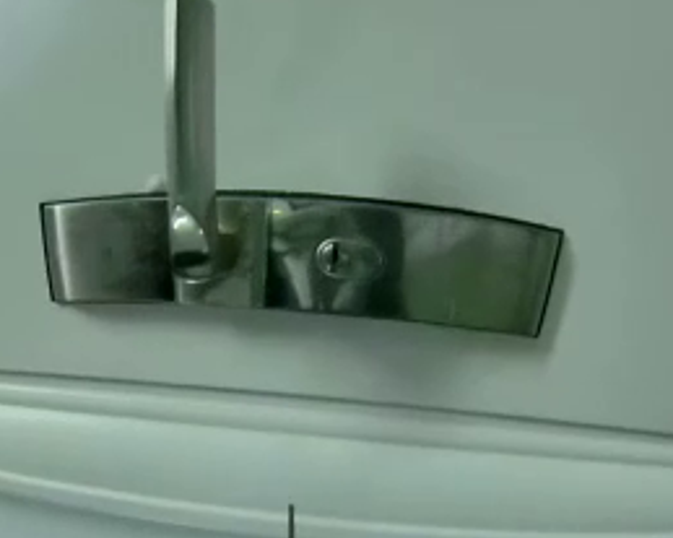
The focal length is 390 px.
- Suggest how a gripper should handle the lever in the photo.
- Grip it firmly and move it gently, without forcing it.
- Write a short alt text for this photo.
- A curved, shiny metal fitting with a lever and a keyhole on a pale panel.
- How far is the plate at x=302, y=261 from where the picture was taken?
- Around 9.0 inches
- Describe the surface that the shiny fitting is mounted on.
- It is mounted on a smooth, plain panel that looks pale grey-green.
- the depth at pixel x=185, y=482?
- Around 9.5 inches
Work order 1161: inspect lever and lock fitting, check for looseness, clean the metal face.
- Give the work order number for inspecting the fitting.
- Work order 1161
- How far does pixel x=411, y=284 lie from the point of view of this shot?
- Around 9.2 inches
